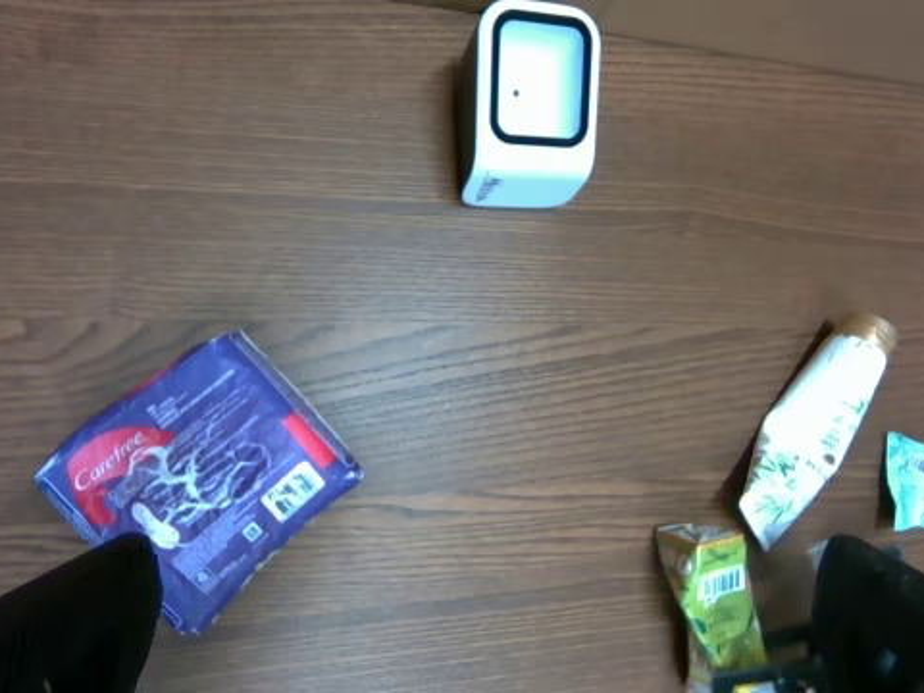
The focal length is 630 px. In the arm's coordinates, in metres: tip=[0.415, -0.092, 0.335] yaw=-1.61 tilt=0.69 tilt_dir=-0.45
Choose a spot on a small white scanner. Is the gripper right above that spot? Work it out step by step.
Small white scanner: pixel (526, 106)
Going straight down, the gripper lands at: (322, 482)
Offset right in the picture ≈ 0.121 m
Offset up in the picture ≈ 0.249 m
Picture right, in the arm's axes = (cos(yaw), sin(yaw)) = (cos(-1.61), sin(-1.61)) = (-0.039, -0.999)
Picture up, in the arm's axes = (-sin(yaw), cos(yaw)) = (0.999, -0.039)
Move = offset right × picture right + offset up × picture up = 0.121 × (-0.039, -0.999) + 0.249 × (0.999, -0.039) = (0.244, -0.131) m
Target = tip + move = (0.415, -0.092) + (0.244, -0.131) = (0.659, -0.223) m
Distance to move = √(0.244² + (-0.131)²) = 0.277 m
Lined up (within 0.02 m)? 0.277 ≥ 0.02, so no
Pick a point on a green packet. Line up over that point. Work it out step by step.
Green packet: pixel (701, 551)
Going straight down, the gripper lands at: (322, 482)
Offset right in the picture ≈ 0.259 m
Offset up in the picture ≈ -0.049 m
Picture right, in the arm's axes = (cos(yaw), sin(yaw)) = (cos(-1.61), sin(-1.61)) = (-0.039, -0.999)
Picture up, in the arm's axes = (-sin(yaw), cos(yaw)) = (0.999, -0.039)
Move = offset right × picture right + offset up × picture up = 0.259 × (-0.039, -0.999) + (-0.049) × (0.999, -0.039) = (-0.059, -0.257) m
Target = tip + move = (0.415, -0.092) + (-0.059, -0.257) = (0.356, -0.349) m
Distance to move = √((-0.059)² + (-0.257)²) = 0.264 m
Lined up before moving (within 0.02 m)? 0.264 ≥ 0.02, so no
